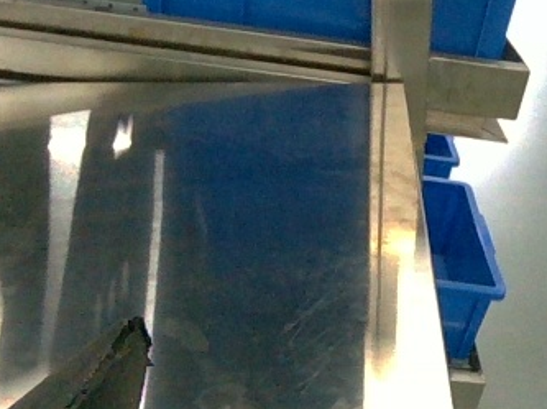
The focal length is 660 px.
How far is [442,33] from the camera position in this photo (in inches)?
31.06

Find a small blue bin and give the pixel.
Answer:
(457, 257)

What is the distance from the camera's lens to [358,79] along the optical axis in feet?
2.48

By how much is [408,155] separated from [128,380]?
51.6 centimetres

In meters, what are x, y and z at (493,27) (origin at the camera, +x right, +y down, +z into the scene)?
(0.269, -0.218, 0.778)

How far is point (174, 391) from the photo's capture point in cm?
37.0

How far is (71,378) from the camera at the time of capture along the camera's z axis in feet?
0.30

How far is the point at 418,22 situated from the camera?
0.69 meters

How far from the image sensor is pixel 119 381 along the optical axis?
3.84 inches

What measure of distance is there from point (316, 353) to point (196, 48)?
0.50 m

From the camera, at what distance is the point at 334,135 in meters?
0.64

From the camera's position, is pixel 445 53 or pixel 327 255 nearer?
pixel 327 255

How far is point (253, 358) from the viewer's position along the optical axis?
0.39 meters

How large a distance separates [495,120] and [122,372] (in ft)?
2.71

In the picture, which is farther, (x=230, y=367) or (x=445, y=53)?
(x=445, y=53)

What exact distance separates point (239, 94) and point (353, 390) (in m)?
0.44

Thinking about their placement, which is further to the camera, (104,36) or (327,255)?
(104,36)

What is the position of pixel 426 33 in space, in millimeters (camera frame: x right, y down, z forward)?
(166, -187, 701)
